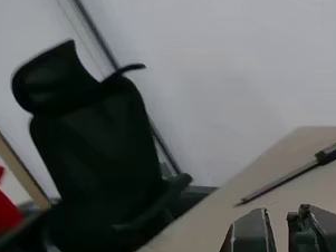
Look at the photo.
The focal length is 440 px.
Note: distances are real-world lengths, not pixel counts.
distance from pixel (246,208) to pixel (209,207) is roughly 95 mm
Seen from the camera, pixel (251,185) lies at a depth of 732 mm.
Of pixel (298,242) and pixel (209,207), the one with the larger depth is pixel (209,207).
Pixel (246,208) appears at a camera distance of 672 mm.
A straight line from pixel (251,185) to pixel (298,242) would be 673 mm long.
